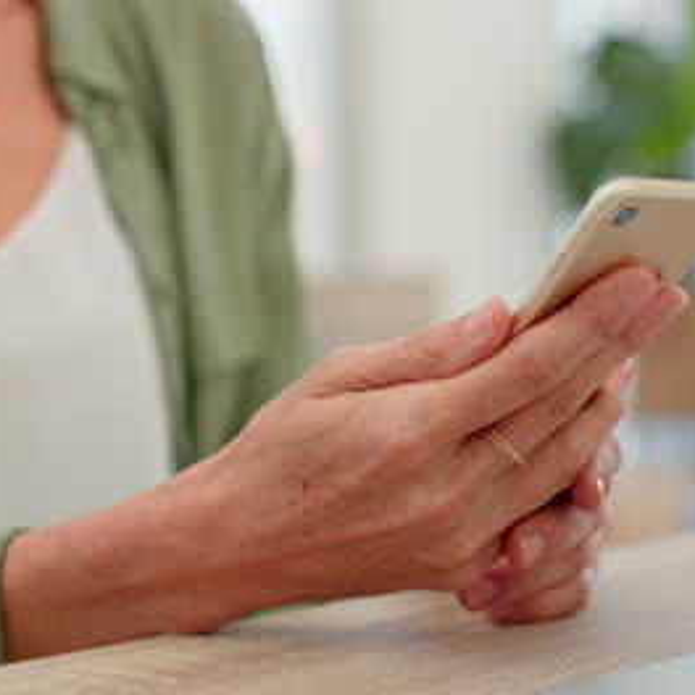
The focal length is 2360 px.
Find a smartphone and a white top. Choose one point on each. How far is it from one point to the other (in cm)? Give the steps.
Smartphone: pixel (630, 238), depth ~ 80.4 cm
White top: pixel (11, 367), depth ~ 117.2 cm
Offset across the image ~ 26.7 cm
Depth offset = 117.2 - 80.4 = 36.8 cm
Distance = sqrt(offset across the image**2 + depth offset**2) = sqrt(26.7**2 + 36.8**2) = 45.5 cm
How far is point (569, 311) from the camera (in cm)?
80.9
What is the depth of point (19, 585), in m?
0.91
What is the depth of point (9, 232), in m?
1.20
